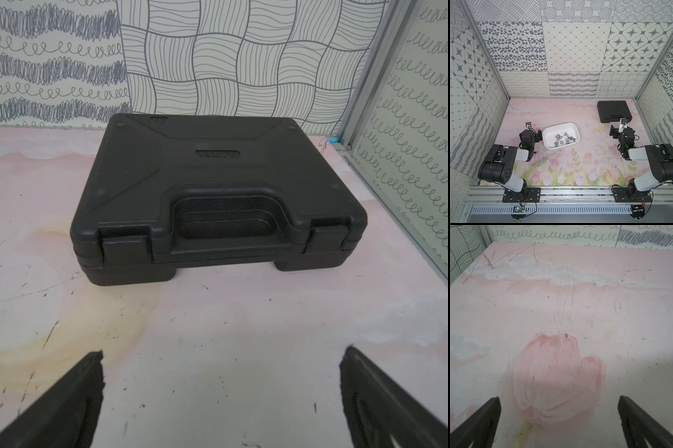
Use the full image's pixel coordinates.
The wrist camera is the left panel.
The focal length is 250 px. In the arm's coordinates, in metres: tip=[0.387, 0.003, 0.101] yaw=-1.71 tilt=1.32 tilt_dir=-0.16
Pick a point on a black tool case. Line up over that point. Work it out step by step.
Black tool case: pixel (212, 174)
Spot straight below the gripper: (207, 425)
Offset right in the picture ≈ -0.007 m
Offset up in the picture ≈ 0.155 m
Picture right, in the arm's axes = (cos(yaw), sin(yaw)) = (cos(-1.71), sin(-1.71)) = (-0.139, -0.990)
Picture up, in the arm's axes = (-sin(yaw), cos(yaw)) = (0.990, -0.139)
Move = offset right × picture right + offset up × picture up = -0.007 × (-0.139, -0.990) + 0.155 × (0.990, -0.139) = (0.154, -0.015) m
Goal = tip + move = (0.387, 0.003) + (0.154, -0.015) = (0.541, -0.012) m
Length of the move = √(0.154² + (-0.015)²) = 0.155 m
Lined up before the move (within 0.02 m)? 0.155 ≥ 0.02, so no
